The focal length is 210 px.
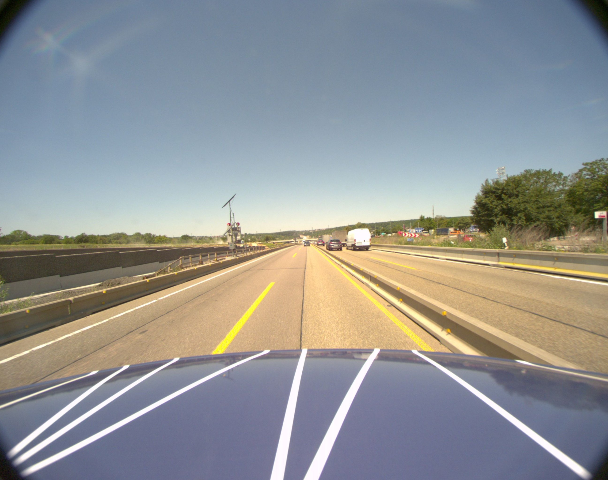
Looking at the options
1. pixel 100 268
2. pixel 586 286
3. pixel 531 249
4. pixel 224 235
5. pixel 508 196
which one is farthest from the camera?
pixel 100 268

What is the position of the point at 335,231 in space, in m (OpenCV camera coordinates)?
(6.15, -2.18, 43.61)

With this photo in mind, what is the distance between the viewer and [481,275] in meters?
8.91

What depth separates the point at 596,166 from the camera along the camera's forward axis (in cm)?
3866

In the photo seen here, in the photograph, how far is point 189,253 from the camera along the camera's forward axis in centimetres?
6383

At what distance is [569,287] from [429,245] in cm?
1079

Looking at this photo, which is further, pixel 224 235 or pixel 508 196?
pixel 508 196

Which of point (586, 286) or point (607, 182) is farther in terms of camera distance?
point (607, 182)

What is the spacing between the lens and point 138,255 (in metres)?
45.1

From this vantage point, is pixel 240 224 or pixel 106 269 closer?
pixel 240 224

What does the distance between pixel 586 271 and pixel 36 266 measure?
4973 centimetres

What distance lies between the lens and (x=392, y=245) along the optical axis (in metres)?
22.4

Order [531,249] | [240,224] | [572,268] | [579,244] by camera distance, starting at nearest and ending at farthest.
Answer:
[572,268] → [579,244] → [531,249] → [240,224]

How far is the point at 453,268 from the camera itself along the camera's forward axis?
10.6m

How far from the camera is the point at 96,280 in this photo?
35801mm

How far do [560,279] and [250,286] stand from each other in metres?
11.0

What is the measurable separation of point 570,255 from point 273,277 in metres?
11.5

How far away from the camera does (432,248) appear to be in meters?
15.6

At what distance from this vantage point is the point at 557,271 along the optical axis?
7644mm

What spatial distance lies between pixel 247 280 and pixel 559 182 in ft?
268

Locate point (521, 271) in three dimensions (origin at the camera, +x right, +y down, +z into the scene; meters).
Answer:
(8.89, 1.20, 8.78)

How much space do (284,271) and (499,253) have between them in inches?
404

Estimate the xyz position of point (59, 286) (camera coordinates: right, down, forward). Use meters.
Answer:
(-35.19, 6.29, 30.60)
